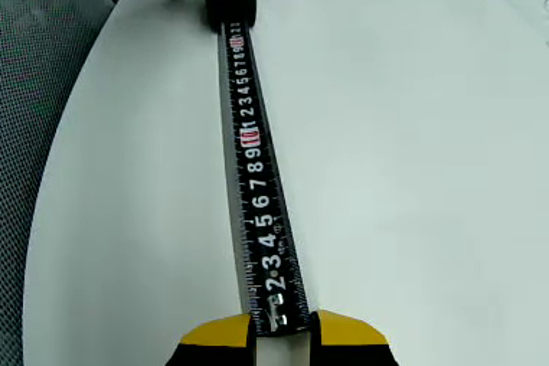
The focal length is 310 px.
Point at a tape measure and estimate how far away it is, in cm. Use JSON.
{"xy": [262, 238], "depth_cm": 13.8}
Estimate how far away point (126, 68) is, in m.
0.236
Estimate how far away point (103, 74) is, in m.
0.234
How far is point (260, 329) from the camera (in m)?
0.110
